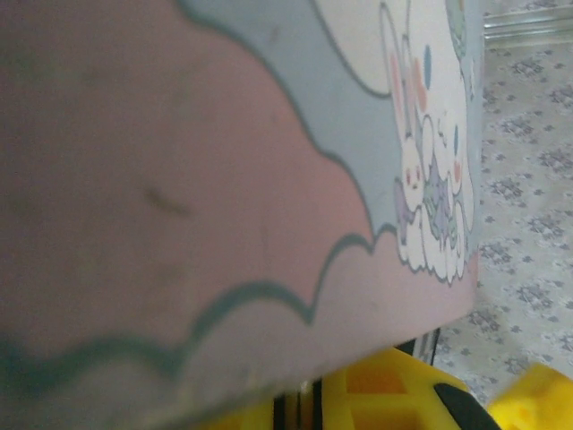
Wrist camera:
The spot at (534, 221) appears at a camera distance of 58.2 centimeters.
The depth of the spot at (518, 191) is 60.3 centimeters.
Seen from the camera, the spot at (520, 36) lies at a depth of 64.2 centimeters.
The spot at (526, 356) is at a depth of 54.7 centimeters.
